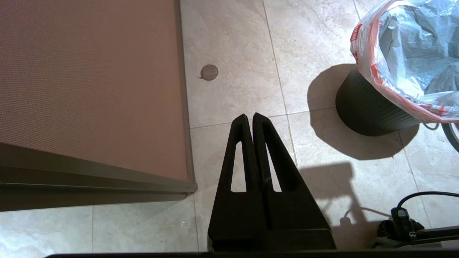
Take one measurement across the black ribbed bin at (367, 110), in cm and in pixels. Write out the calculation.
Real size ≈ 18.1 cm
Edge pixels: (339, 87), (393, 132)
Apparent size = √((393 - 339)² + (132 - 87)²) = 70 px
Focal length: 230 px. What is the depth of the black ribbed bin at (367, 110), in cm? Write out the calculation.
Depth = focal length × real size / apparent size = 230 × 18.1 / 70 = 59.5 cm
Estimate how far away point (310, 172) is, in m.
0.662
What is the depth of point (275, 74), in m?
0.766
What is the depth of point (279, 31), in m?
0.815
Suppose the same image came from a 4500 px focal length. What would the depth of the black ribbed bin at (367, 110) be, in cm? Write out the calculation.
Depth = focal length × real size / apparent size = 4500 × 18.1 / 70 = 1163.6 cm
